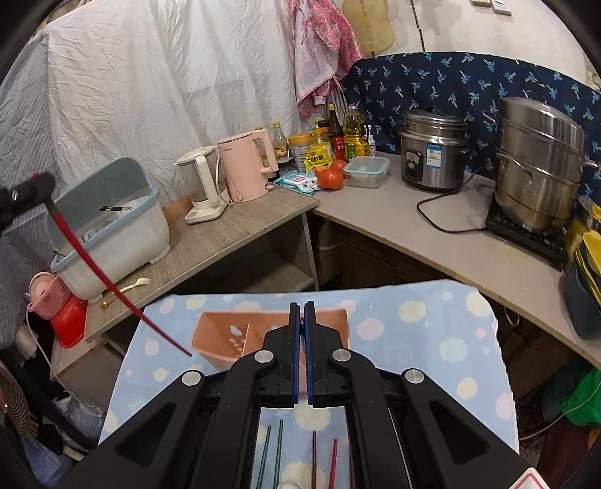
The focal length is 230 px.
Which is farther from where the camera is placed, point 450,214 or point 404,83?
point 404,83

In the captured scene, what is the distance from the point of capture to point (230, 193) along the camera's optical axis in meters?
0.79

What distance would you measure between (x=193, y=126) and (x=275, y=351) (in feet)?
2.86

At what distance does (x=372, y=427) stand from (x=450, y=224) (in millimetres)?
634

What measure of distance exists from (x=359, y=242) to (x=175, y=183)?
0.72m

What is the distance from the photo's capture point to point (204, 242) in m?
0.62

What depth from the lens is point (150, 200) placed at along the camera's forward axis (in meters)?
0.50

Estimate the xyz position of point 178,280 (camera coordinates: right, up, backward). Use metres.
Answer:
(-0.304, -0.068, -0.516)

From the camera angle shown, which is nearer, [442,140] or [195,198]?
[442,140]

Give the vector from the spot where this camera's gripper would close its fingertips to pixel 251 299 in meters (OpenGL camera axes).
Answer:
(-0.108, -0.061, -0.351)

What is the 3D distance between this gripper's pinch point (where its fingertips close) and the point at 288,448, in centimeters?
26.7

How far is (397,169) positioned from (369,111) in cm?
38.8

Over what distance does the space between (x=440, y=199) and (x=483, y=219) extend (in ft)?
0.54

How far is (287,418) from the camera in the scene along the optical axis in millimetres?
282

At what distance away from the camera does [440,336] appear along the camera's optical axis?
31.8 cm

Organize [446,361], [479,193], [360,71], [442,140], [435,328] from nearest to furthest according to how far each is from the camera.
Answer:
[446,361] < [435,328] < [442,140] < [479,193] < [360,71]

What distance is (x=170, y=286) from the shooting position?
50.4cm

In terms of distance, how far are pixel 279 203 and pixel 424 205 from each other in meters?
0.45

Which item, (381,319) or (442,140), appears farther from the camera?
(442,140)

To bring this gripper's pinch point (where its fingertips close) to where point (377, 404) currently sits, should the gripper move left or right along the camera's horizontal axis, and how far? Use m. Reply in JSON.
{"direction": "right", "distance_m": 0.020}

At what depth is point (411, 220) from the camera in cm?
58.1

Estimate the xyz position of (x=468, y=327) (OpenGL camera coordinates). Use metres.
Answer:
(0.280, -0.125, -0.305)

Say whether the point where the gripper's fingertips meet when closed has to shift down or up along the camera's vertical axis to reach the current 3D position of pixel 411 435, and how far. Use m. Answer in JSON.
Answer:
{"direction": "down", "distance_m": 0.018}

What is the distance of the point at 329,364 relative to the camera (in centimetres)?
7.6

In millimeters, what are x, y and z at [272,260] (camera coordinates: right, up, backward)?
(-136, -35, -1060)

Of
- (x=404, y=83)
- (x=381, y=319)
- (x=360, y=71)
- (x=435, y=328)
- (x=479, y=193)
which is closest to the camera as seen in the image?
(x=435, y=328)

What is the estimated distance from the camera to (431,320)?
0.35m
